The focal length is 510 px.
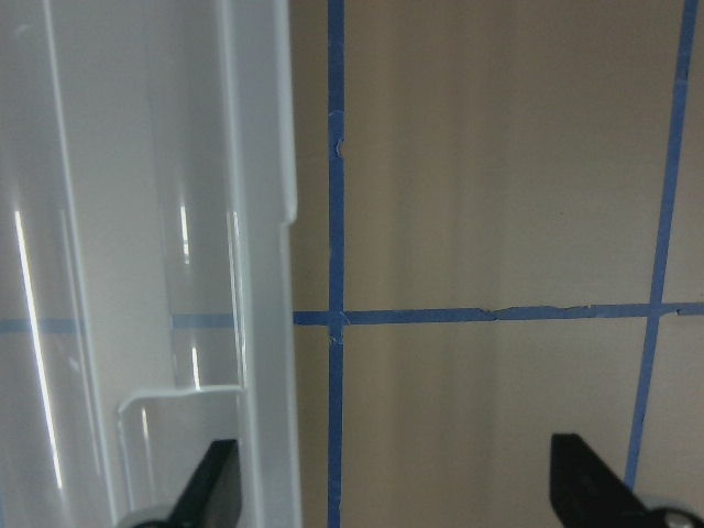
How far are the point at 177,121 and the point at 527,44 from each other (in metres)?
0.226

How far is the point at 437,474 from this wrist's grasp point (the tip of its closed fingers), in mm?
255

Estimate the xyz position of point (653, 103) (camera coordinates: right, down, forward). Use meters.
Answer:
(0.203, -0.109, 0.346)

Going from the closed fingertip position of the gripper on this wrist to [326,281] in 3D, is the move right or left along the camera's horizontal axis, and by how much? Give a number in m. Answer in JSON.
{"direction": "left", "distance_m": 0.031}

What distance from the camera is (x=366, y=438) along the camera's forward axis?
37.4cm

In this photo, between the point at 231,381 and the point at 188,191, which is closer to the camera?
the point at 188,191

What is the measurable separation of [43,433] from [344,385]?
0.206m

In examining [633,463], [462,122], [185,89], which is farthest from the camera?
[633,463]

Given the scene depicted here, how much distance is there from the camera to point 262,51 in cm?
30.9

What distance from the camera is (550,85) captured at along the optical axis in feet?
1.098

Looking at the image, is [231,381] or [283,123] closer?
[283,123]

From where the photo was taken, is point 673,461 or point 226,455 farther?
point 673,461

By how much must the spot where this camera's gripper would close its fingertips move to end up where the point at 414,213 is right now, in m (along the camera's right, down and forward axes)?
(0.028, -0.091, 0.182)

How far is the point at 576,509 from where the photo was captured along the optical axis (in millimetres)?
128

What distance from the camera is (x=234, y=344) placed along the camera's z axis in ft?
1.138

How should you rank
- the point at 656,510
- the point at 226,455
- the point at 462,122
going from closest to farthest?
the point at 656,510 < the point at 226,455 < the point at 462,122

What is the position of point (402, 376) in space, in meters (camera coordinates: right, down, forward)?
(0.034, 0.081, 0.367)

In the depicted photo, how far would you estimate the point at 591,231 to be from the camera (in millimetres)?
361

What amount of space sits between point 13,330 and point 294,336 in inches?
7.04

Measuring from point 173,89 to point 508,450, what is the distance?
34.6 cm

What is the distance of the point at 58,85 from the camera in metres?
0.299

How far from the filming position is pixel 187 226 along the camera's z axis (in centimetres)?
32.6

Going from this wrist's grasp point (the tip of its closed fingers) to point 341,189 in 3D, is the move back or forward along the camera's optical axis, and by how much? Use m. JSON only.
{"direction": "forward", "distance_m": 0.173}

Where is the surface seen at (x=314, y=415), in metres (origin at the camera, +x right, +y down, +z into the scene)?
(-0.029, 0.108, 0.365)

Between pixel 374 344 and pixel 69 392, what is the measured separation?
8.13 inches

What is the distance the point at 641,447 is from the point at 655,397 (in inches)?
1.69

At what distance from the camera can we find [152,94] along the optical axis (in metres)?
0.307
